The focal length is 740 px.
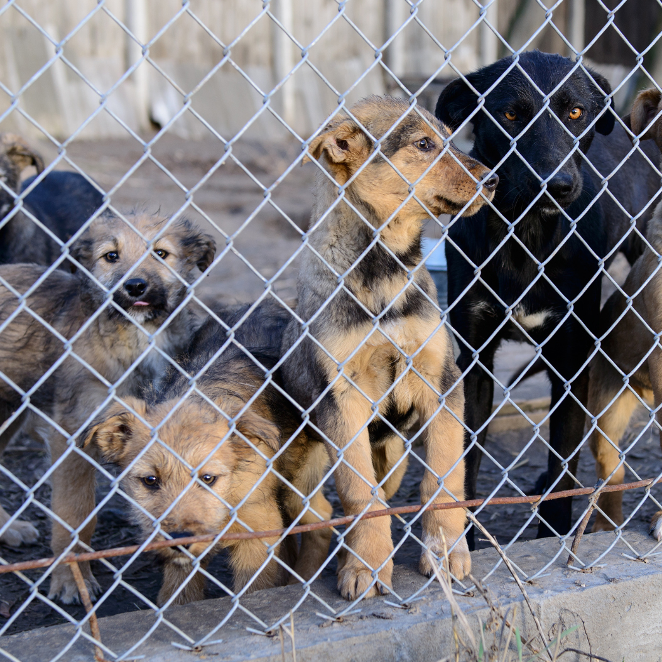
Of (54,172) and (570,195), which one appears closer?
(570,195)

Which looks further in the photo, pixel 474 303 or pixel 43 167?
pixel 43 167

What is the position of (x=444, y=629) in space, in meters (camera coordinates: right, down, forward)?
(0.36, 0.94, 2.33)

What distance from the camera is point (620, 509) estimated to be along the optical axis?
358cm

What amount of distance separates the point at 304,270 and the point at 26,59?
420 inches

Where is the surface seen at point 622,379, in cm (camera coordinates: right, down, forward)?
(143, 24, 365)

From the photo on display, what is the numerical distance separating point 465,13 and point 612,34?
3374 millimetres

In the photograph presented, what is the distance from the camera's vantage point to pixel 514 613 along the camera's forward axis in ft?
7.64

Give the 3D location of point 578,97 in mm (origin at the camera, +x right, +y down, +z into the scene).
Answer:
(1121, -1056, 3368)

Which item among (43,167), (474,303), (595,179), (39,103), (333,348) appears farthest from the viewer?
(39,103)

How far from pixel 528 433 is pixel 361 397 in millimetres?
2634

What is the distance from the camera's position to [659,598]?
2.60 metres

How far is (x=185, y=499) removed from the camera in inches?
108

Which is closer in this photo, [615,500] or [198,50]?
[615,500]

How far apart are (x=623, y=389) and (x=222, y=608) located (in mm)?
2061

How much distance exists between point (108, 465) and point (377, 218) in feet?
6.46

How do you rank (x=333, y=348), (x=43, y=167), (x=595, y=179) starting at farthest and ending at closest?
(x=43, y=167) → (x=595, y=179) → (x=333, y=348)

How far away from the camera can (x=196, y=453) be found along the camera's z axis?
2.80 m

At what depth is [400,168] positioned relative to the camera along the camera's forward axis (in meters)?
2.92

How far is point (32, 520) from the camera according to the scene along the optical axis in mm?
4089

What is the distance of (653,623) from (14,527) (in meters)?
2.99

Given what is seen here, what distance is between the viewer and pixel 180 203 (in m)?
10.3

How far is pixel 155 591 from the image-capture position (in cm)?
339
